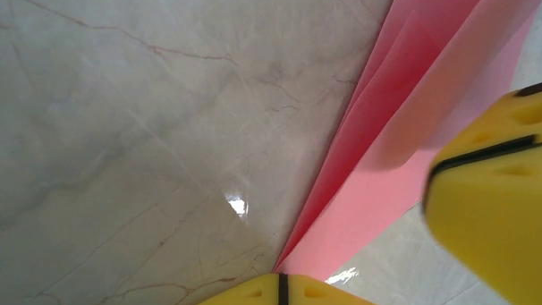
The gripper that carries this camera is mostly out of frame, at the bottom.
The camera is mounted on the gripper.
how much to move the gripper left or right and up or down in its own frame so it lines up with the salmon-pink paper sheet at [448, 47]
right 5.5cm, up 5.6cm
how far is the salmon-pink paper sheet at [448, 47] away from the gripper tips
approximately 9.3cm
